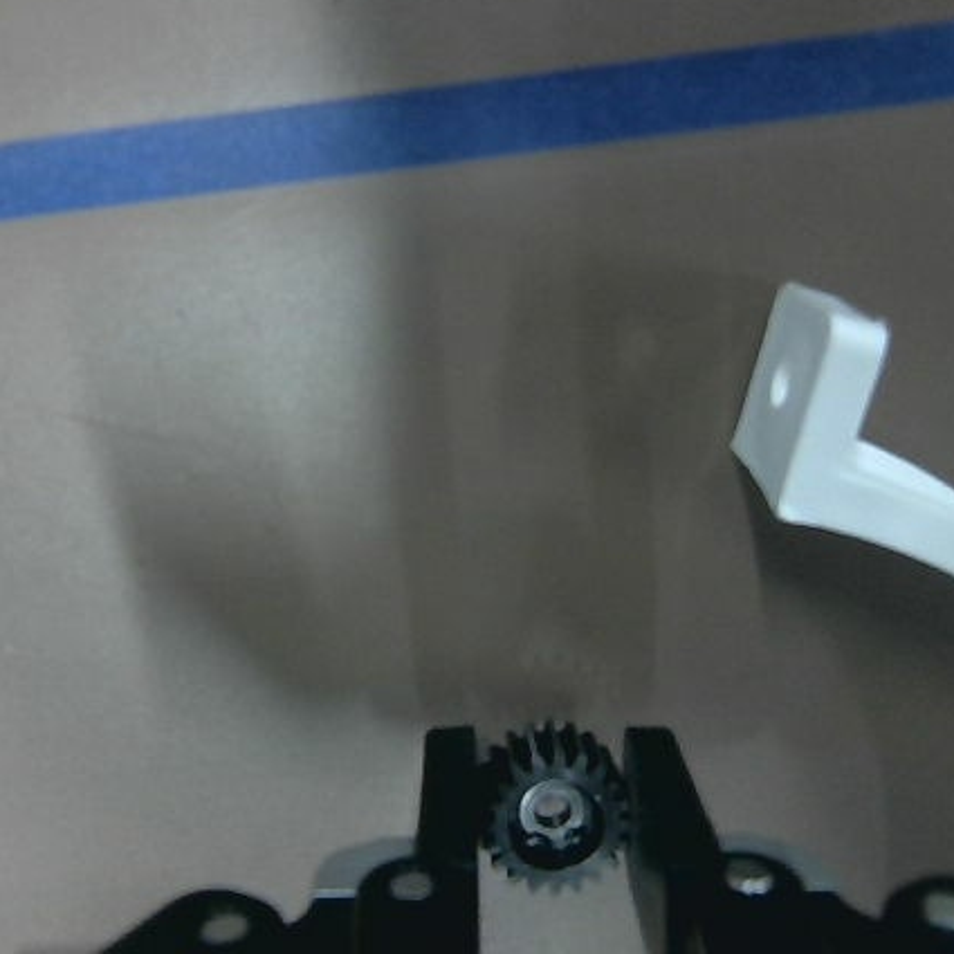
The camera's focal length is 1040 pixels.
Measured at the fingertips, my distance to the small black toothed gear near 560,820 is 0.7 inches.
